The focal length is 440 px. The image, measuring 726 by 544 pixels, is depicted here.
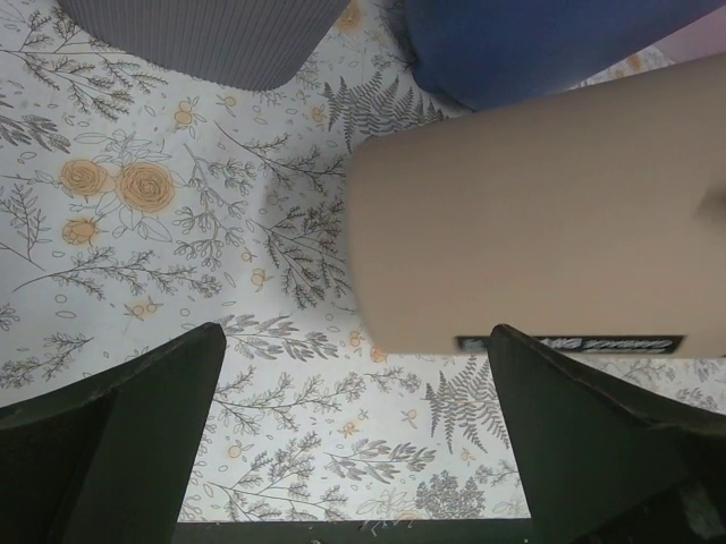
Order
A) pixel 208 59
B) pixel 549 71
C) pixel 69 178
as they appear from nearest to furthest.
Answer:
pixel 69 178 < pixel 208 59 < pixel 549 71

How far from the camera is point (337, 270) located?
0.392m

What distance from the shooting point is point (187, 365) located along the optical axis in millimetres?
121

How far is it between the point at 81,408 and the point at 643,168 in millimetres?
238

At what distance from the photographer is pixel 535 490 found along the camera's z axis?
0.368 feet

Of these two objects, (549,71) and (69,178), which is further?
(549,71)

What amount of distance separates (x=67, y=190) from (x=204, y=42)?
0.144 metres

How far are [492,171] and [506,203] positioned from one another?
0.062 feet

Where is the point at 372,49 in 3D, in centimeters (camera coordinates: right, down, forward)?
(0.7, -23.4, 44.6)

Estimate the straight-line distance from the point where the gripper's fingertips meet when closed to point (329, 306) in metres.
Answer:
0.236

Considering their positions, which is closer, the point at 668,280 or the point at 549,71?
the point at 668,280

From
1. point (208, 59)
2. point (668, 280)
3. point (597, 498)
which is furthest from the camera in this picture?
point (208, 59)

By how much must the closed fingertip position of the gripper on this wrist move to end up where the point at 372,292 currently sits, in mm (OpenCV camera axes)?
(8, -10, 115)

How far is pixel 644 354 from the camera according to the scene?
9.71 inches

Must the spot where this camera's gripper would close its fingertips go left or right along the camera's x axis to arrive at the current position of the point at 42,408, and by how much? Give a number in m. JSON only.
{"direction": "left", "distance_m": 0.054}

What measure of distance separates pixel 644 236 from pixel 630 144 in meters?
0.046

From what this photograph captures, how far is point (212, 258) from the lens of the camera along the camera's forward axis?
0.344 meters

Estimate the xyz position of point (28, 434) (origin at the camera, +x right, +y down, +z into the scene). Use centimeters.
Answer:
(-4.9, 2.3, 6.4)

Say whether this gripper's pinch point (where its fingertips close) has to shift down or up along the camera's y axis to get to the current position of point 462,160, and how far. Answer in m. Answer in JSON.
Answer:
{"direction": "up", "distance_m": 0.084}

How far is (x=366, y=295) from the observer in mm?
266

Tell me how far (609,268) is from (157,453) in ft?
0.689

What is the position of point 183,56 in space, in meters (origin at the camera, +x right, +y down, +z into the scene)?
(-0.139, -0.169, 0.332)

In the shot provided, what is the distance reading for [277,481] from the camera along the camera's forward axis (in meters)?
0.342

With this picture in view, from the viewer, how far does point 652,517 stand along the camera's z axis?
6.9cm

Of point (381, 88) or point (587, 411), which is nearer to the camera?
point (587, 411)

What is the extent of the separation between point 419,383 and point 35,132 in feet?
1.185

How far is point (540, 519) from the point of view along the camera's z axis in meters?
0.109
